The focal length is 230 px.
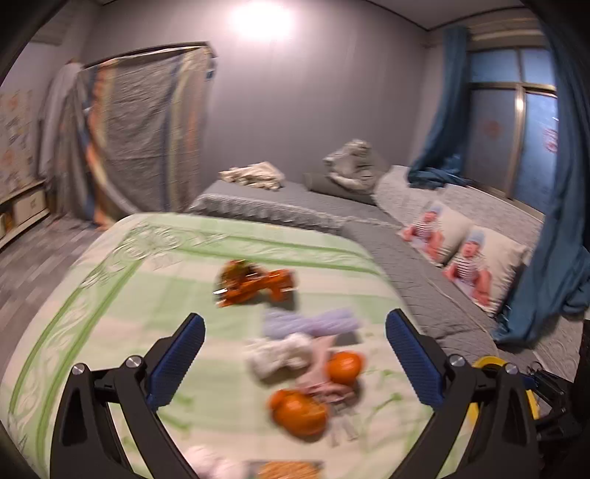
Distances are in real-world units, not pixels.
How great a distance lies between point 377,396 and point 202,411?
0.21 metres

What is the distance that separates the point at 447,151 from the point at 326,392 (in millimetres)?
2095

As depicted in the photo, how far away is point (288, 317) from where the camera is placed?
1.009 feet

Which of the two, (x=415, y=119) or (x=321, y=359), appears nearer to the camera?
(x=321, y=359)

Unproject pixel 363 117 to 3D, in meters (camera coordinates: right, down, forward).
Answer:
(0.708, -1.390, 2.000)

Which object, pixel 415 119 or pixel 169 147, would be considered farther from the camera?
pixel 415 119

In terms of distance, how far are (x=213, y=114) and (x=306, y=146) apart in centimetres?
99.0

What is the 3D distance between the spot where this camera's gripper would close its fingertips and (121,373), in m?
0.10

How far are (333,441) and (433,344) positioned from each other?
0.636 feet

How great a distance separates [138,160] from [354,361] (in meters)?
2.02

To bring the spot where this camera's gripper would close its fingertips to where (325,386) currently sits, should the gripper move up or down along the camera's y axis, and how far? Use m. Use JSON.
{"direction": "down", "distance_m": 0.119}

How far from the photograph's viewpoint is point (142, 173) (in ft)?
4.89

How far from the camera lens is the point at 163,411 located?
0.538 feet

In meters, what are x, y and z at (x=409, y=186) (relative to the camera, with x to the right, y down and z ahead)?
(0.983, -0.558, 1.730)

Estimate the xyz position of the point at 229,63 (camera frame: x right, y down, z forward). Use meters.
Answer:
(-0.649, -1.828, 1.583)

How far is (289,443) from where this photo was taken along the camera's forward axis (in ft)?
0.56

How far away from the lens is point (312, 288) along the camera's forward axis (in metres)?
0.43

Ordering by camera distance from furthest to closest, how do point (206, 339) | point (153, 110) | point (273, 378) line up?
point (153, 110) > point (206, 339) > point (273, 378)

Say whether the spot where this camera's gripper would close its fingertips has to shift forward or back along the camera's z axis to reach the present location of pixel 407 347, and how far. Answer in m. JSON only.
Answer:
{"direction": "back", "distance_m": 0.046}

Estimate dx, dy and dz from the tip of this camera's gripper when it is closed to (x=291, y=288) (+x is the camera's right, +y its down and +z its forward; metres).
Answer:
(-0.008, 0.037, 0.293)

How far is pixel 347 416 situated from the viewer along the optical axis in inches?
8.23

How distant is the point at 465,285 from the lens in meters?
0.85

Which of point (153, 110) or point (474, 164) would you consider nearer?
point (153, 110)

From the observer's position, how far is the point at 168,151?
4.811 ft

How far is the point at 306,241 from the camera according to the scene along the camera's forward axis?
61.3 centimetres

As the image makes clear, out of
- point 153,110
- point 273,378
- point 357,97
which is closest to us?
point 273,378

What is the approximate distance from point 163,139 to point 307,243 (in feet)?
5.24
